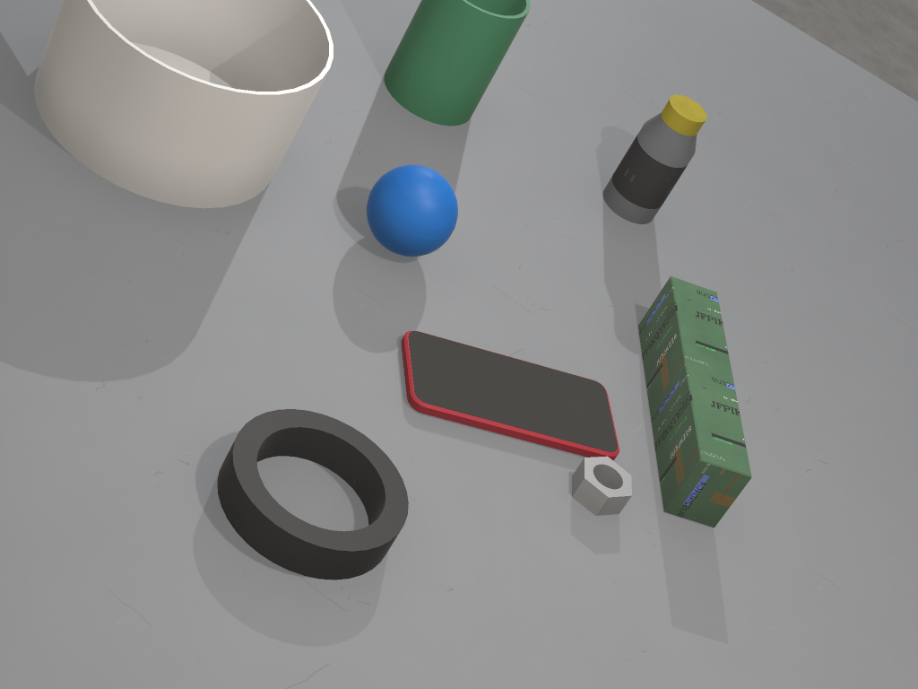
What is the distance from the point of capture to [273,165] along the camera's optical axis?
4.418ft

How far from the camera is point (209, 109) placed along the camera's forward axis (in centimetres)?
126.4

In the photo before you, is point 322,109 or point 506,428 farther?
point 322,109

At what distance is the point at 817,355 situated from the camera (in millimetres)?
1509

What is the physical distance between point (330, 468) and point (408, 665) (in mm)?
138

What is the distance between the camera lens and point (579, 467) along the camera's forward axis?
1.28m

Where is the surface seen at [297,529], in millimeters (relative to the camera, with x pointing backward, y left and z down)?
(-1114, 86, 98)

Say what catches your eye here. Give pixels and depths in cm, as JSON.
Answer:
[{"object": "phone", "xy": [507, 396], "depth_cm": 130.4}, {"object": "box", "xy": [693, 404], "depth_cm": 131.1}]

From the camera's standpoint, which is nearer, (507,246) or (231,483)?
(231,483)

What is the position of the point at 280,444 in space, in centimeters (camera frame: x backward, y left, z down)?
(-117.8, 10.0, 5.6)

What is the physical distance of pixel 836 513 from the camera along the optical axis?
1.38 m

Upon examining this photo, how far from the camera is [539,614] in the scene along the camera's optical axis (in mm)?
1184

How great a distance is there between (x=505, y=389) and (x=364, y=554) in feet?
0.70

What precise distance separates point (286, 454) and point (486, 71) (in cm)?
41.8

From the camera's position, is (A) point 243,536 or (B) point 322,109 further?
(B) point 322,109

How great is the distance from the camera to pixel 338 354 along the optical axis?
4.185 ft

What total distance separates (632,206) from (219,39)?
325 mm

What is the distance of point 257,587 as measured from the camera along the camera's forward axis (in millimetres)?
1106
